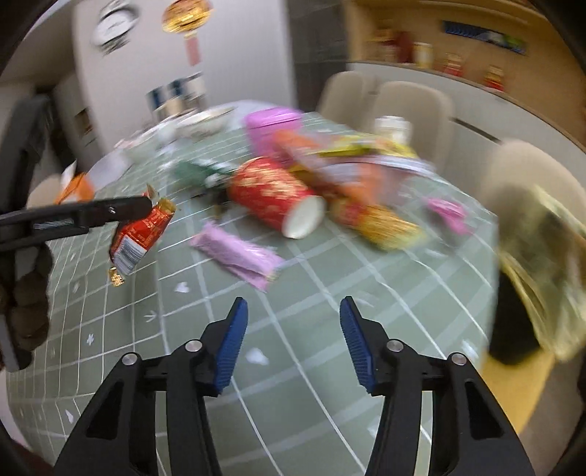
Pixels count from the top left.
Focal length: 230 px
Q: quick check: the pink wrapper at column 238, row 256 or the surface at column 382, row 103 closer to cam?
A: pink wrapper at column 238, row 256
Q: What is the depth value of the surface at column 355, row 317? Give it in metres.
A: 0.095
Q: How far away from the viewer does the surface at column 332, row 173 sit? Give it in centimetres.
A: 20.9
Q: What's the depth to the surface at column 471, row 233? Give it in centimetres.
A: 21.9
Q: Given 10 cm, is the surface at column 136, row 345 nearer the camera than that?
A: no
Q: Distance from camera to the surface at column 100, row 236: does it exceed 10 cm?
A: yes
